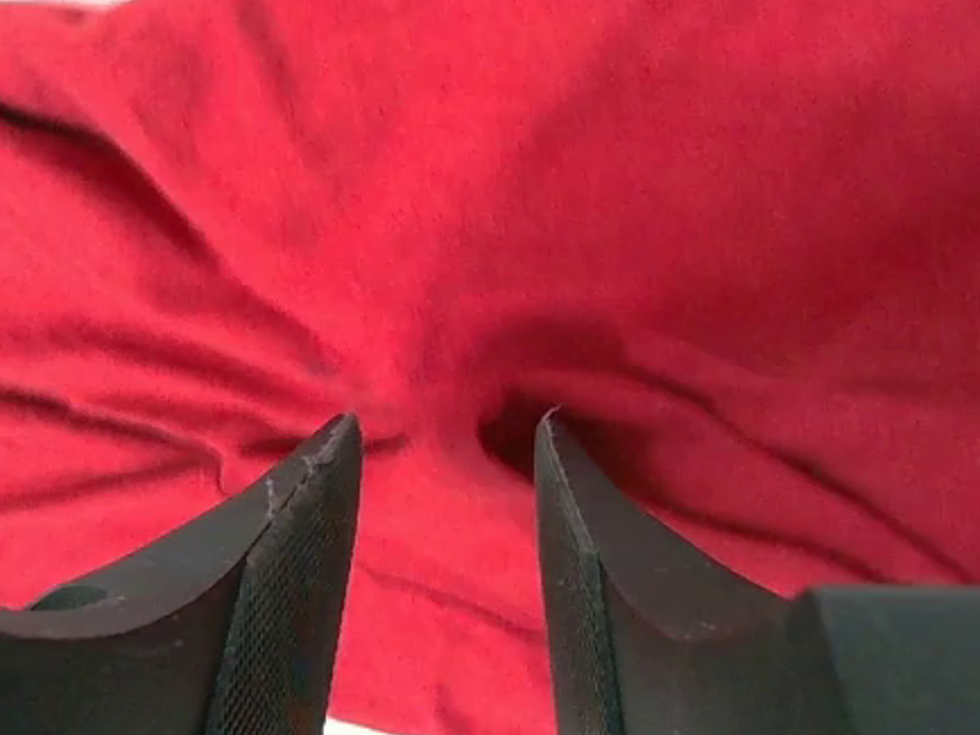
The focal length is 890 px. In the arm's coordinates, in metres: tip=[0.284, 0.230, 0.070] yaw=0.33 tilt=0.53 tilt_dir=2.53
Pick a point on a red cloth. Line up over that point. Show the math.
Red cloth: pixel (772, 166)
Going straight down, the gripper lands at: (506, 351)
Error right in the picture ≈ 0.045 m
Error up in the picture ≈ 0.042 m
Picture right, in the arm's axes = (cos(yaw), sin(yaw)) = (cos(0.33), sin(0.33)) = (0.946, 0.324)
Picture up, in the arm's axes = (-sin(yaw), cos(yaw)) = (-0.324, 0.946)
Move = error right × picture right + error up × picture up = 0.045 × (0.946, 0.324) + 0.042 × (-0.324, 0.946) = (0.029, 0.054) m
Target = tip + move = (0.284, 0.230) + (0.029, 0.054) = (0.313, 0.284) m
Length of the move = √(0.029² + 0.054²) = 0.061 m
Already lined up (within 0.02 m)? 0.061 ≥ 0.02, so no
